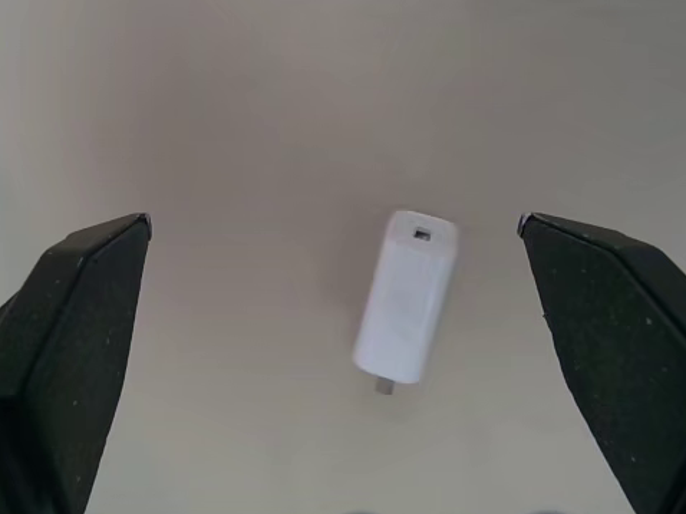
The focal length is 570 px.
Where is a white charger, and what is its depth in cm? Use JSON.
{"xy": [403, 296], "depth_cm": 17.3}
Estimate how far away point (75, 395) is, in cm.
6.8
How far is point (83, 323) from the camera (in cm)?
7.1
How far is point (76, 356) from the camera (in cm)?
6.8
